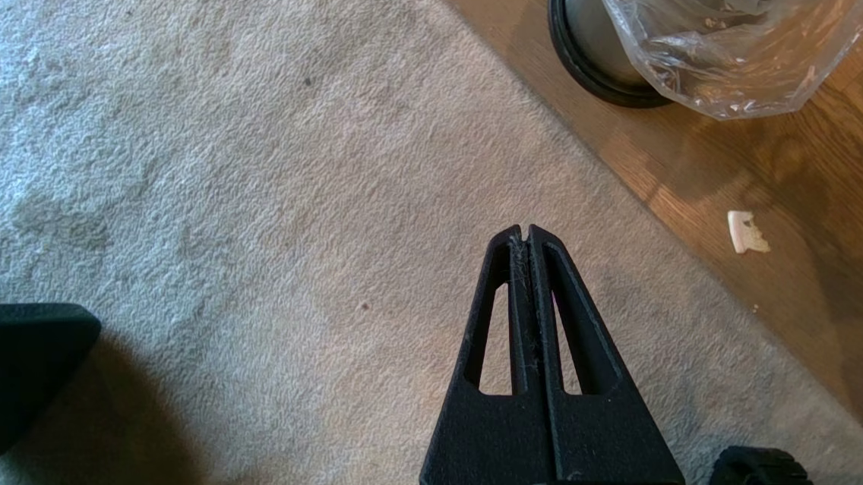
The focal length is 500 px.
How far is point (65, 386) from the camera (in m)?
0.617
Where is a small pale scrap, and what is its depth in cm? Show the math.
Position in the image: (746, 236)
Endpoints: (742, 211), (752, 250)
Size in the image = √((752 - 742)² + (250 - 211)²) = 40 px
Actual size ≈ 5.1 cm
Distance from the camera = focal length · actual size / size in the image = 500 · 5.1 / 40 = 63.8 cm
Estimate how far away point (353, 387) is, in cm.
62.1
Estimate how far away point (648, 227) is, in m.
0.614
